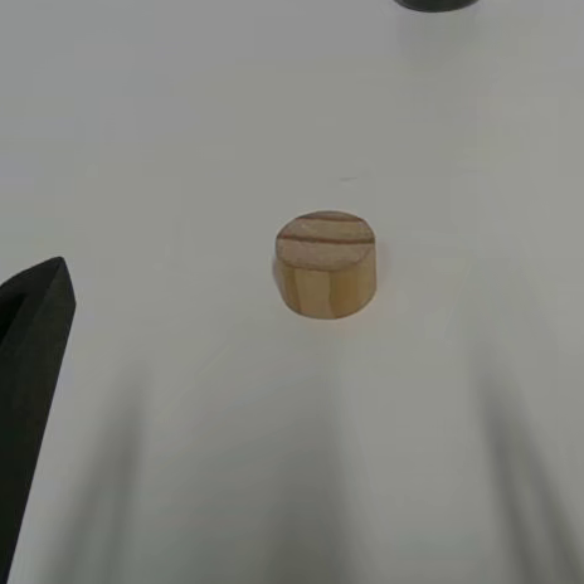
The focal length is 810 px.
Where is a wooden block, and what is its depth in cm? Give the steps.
Pixel: (324, 241)
Edges: (325, 212), (325, 319)
Size in pixels = 319 - 212 = 107 px
True size ~ 3.5 cm
Distance = focal length * true size / size in pixels = 810 * 3.5 / 107 = 26.5 cm
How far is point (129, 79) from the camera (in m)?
0.401
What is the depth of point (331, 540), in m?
0.204
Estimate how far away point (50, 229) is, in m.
0.313
